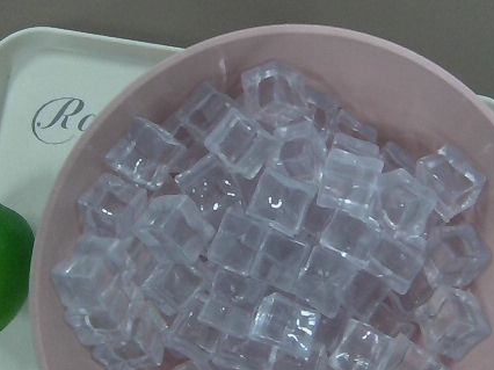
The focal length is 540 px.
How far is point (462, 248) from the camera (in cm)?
24.5
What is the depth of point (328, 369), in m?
0.242
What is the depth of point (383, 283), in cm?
24.1
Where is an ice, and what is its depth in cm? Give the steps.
Position in the image: (445, 171)
Edge pixels: (437, 152), (469, 207)
Size in pixels = √((469 - 437)² + (207 - 152)²) = 64 px
Real size ≈ 2.8 cm
Depth = focal length · real size / size in pixels = 540 · 2.8 / 64 = 23.6 cm
